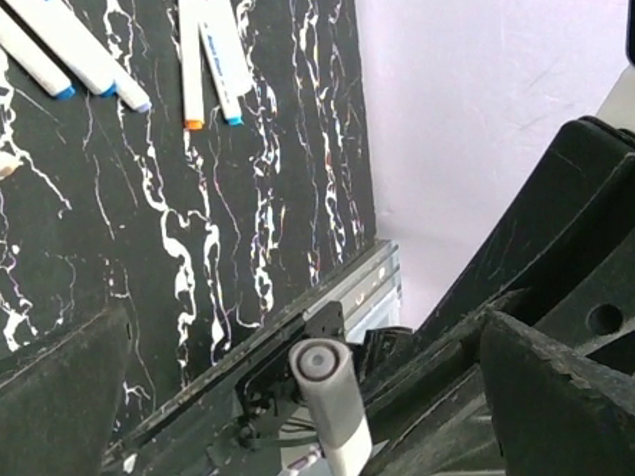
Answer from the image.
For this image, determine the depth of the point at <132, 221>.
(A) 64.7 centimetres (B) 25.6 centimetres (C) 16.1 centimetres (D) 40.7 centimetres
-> (D) 40.7 centimetres
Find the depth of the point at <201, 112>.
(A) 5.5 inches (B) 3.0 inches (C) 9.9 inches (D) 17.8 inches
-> (D) 17.8 inches
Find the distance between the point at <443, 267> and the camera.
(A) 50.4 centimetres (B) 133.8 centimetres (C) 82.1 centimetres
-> (C) 82.1 centimetres
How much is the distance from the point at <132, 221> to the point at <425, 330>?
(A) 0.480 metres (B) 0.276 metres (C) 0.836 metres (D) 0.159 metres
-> (B) 0.276 metres
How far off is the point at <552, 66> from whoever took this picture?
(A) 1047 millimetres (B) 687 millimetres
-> (B) 687 millimetres
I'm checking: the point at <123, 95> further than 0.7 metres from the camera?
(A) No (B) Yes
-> (A) No
